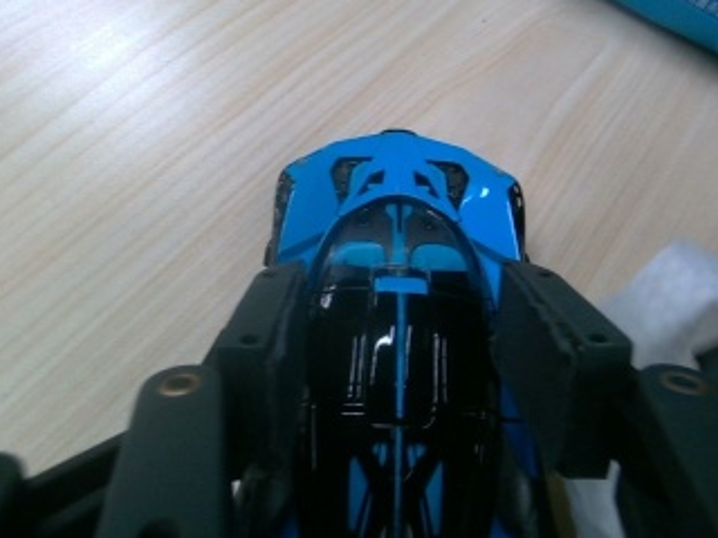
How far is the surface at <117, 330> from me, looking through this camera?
Approx. 13.8 cm.
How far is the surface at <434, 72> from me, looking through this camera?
Approx. 18.4 cm.
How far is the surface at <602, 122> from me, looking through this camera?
Approx. 17.4 cm.
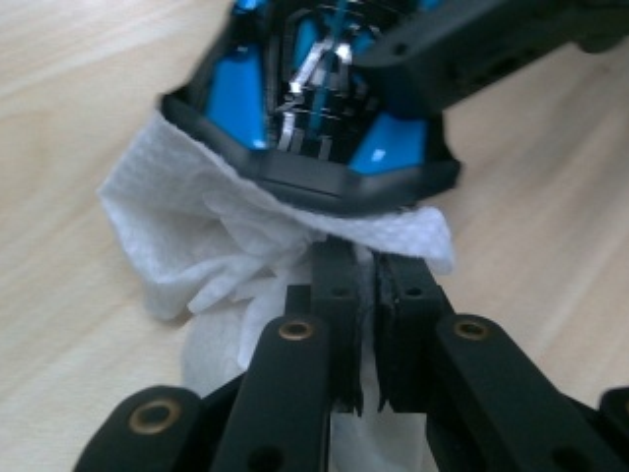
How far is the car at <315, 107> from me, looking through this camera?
Approx. 10.4 cm.
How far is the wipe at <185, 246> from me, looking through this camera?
Approx. 9.3 cm.
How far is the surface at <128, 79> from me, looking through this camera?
Approx. 13.6 cm.
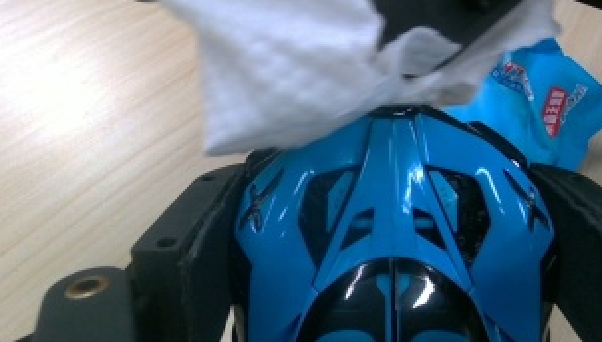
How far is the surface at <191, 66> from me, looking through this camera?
Approx. 31.9 cm.
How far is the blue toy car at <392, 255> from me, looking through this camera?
Approx. 7.4 cm.
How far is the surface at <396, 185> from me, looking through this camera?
Approx. 7.7 cm.
